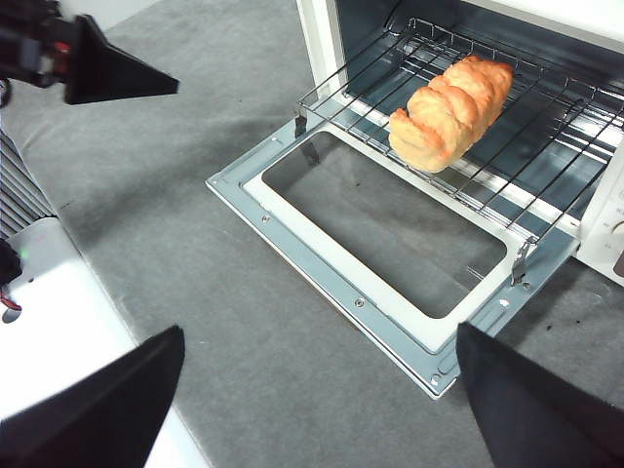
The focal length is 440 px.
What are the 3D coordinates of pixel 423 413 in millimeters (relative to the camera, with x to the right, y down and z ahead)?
(76, 132, 321)

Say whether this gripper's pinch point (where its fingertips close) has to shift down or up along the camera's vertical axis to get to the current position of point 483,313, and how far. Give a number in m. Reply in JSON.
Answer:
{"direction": "down", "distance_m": 0.029}

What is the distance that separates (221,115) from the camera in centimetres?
55.5

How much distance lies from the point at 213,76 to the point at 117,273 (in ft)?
1.014

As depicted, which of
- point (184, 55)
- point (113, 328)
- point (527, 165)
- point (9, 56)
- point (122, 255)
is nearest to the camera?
point (9, 56)

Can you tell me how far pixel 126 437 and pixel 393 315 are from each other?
25.6cm

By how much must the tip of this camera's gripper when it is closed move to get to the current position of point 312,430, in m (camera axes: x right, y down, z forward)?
(-0.006, 0.117, 0.204)

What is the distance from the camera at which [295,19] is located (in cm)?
65.1

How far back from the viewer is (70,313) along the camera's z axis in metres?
0.422

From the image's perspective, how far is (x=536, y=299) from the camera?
0.357m

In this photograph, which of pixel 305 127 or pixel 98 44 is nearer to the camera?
pixel 98 44

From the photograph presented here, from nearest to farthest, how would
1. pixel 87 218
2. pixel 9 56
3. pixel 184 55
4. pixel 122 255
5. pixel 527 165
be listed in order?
pixel 9 56 < pixel 527 165 < pixel 122 255 < pixel 87 218 < pixel 184 55

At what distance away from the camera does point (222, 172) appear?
0.439m

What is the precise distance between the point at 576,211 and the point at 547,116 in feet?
0.364

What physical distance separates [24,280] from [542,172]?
1.689 feet

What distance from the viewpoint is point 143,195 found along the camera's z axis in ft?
1.634

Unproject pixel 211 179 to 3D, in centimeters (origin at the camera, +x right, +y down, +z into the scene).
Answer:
(-10.8, -5.3, 43.7)

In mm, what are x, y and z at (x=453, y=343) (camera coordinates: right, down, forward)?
(94, 78, 310)

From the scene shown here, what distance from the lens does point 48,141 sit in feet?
1.915

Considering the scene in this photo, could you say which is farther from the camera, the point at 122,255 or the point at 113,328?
the point at 122,255

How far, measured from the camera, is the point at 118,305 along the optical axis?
41.9 centimetres

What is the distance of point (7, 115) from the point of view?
0.638m

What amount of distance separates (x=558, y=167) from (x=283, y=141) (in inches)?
10.18

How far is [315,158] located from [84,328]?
0.285 metres

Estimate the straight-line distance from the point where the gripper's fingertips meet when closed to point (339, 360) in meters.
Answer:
0.243

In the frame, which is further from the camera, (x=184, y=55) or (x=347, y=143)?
(x=184, y=55)

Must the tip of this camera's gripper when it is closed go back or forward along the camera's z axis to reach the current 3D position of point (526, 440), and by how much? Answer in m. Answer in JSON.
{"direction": "back", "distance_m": 0.036}
